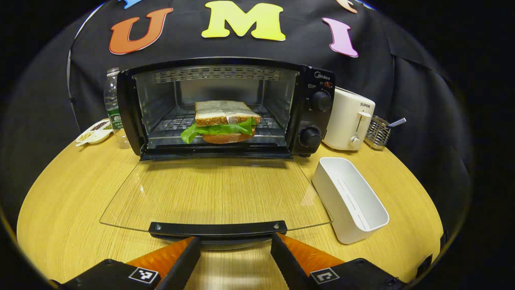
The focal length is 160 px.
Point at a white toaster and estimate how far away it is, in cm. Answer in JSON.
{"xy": [354, 108], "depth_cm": 24.8}
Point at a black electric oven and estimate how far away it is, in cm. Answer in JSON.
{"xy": [284, 90], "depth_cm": 24.3}
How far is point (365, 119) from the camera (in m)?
0.255
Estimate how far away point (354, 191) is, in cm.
19.6
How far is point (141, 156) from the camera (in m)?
0.247
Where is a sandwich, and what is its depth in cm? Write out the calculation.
Position in the image: (226, 120)
Endpoints: (193, 121), (259, 121)
Apparent span = 259 − 193 = 66 px
Real span ≈ 10.2 cm
Depth = focal length × real span ÷ apparent span = 160 × 10.2 ÷ 66 = 24.7 cm
